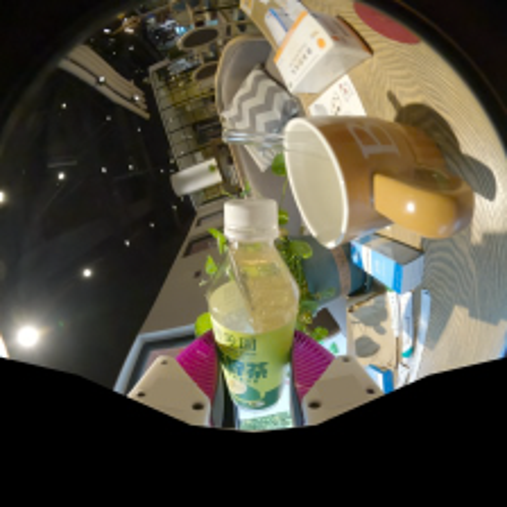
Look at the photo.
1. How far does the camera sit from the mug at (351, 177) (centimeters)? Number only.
8
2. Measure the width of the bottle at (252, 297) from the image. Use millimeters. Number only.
47
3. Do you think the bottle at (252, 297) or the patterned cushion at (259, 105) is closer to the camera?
bottle
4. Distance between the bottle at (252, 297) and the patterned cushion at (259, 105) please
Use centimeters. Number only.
103
